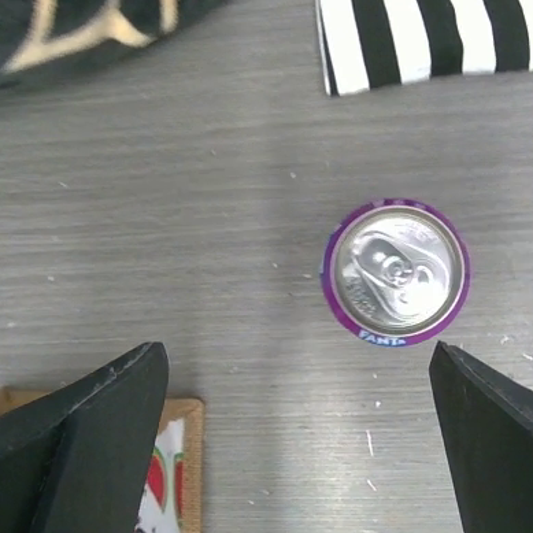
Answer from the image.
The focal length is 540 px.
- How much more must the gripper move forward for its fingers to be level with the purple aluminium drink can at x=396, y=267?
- ~0.067 meters.
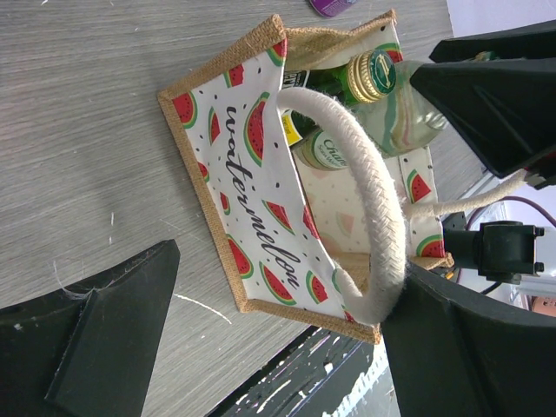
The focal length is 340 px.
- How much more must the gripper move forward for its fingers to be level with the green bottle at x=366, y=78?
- ~0.094 meters.
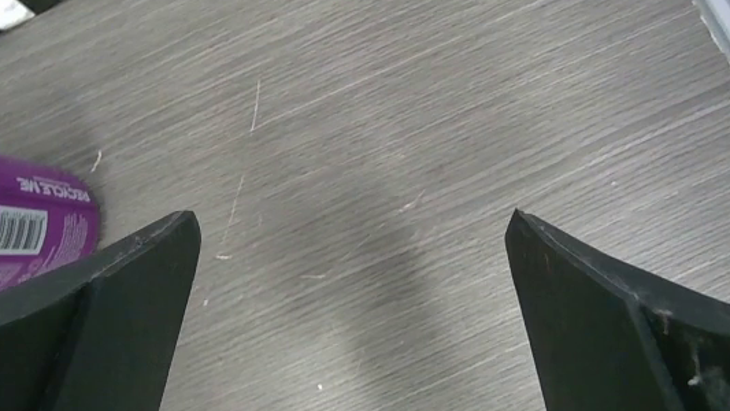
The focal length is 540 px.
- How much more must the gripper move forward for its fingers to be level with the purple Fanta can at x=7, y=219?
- ~0.036 meters.
